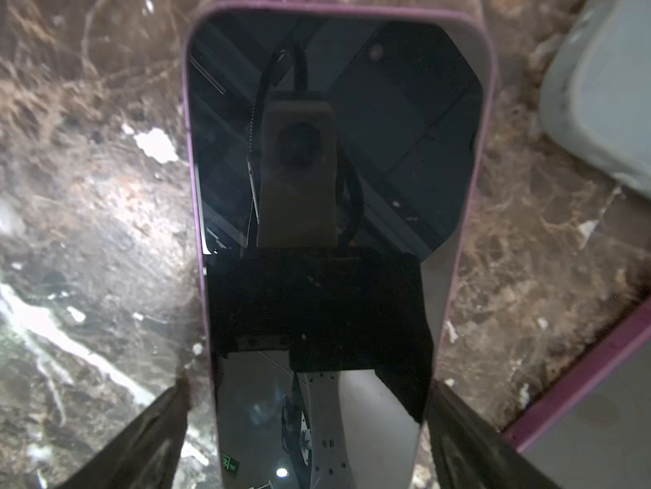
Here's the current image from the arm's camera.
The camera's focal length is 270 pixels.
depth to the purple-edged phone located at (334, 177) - 0.077 m
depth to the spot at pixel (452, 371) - 0.101 m
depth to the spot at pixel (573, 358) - 0.105 m
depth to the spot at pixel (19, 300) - 0.078 m
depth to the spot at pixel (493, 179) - 0.083 m
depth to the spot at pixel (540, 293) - 0.095 m
